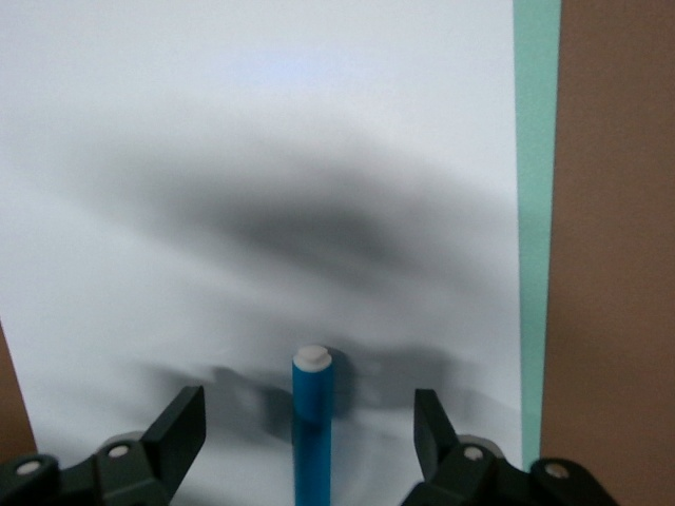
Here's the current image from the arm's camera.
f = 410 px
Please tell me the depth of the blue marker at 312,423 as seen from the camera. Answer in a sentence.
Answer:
Measured from the camera, the blue marker at 312,423 is 16.0 cm away.
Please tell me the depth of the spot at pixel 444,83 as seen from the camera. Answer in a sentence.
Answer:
Seen from the camera, the spot at pixel 444,83 lies at a depth of 14.5 cm.
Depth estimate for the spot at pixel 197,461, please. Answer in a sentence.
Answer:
The camera depth at the spot at pixel 197,461 is 18.0 cm.
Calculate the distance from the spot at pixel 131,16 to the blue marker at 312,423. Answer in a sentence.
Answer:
From the spot at pixel 131,16 to the blue marker at 312,423 it is 16.4 cm.
